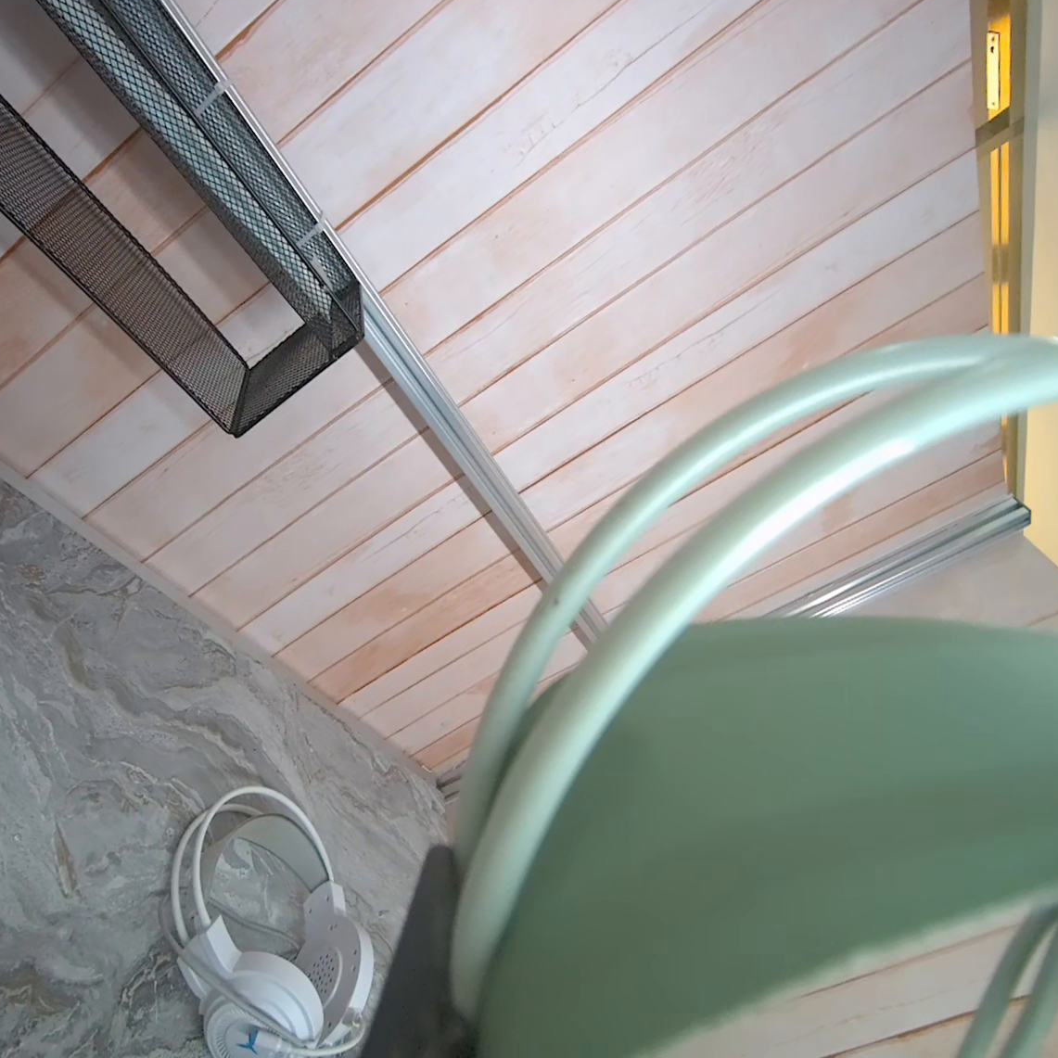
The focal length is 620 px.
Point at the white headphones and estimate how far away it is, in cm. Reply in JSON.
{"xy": [276, 1005], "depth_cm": 48.6}
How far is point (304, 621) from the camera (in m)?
0.83
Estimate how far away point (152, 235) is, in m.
0.54
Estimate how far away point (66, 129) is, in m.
0.48
